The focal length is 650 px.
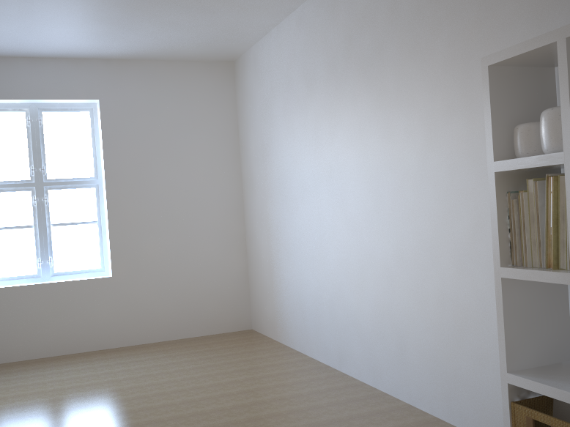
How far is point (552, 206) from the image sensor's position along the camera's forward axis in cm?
227

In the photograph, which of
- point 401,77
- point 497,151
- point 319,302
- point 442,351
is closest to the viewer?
point 497,151

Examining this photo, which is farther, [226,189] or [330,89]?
[226,189]

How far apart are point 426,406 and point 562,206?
6.09 ft

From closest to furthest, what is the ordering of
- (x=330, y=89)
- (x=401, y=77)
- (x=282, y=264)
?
(x=401, y=77) → (x=330, y=89) → (x=282, y=264)

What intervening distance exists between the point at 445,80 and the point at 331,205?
1.61 m

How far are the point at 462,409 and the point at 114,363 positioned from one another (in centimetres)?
328

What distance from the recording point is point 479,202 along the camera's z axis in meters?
3.14

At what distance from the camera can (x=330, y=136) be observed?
15.4 ft

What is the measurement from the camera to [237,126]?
22.2 feet

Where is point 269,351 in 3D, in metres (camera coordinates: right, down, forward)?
(-0.13, 1.20, 5.63)

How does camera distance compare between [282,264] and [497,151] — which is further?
[282,264]

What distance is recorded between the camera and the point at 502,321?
8.19 ft

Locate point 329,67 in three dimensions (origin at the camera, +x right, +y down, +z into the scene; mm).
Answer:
(316, -1043, 4632)

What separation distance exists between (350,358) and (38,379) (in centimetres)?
254

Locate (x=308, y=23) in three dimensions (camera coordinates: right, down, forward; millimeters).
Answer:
(181, -1436, 4916)

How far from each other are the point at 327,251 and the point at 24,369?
288 cm

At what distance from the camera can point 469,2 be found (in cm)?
312

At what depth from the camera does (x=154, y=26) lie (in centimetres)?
535

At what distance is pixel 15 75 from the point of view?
6036 mm

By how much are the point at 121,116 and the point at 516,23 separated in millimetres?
4390

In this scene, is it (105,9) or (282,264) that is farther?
(282,264)

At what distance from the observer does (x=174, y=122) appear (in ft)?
21.5
